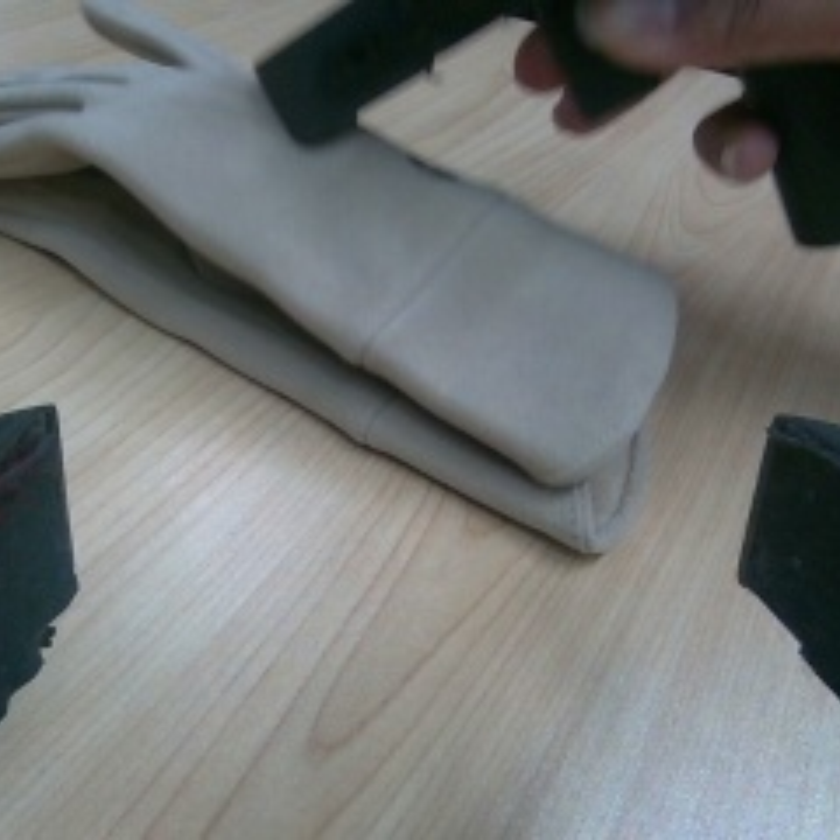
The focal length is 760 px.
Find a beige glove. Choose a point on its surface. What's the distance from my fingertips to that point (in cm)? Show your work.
Where the fingertips would meet: at (400, 471), depth ≈ 11.4 cm
Beige glove: at (456, 295), depth ≈ 18.2 cm
Ahead = object depth − fingertip depth = 18.2 − 11.4 = 6.8 cm
Right of the fingertips ≈ 1.9 cm
Down from the fingertips ≈ -3.7 cm
Straight-line distance = √(ahead² + right² + down²) = √(6.8² + 1.9² + (-3.7)²) = 8.0 cm
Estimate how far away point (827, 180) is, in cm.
17.5
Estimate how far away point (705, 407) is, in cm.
20.5
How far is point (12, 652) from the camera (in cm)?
7.9
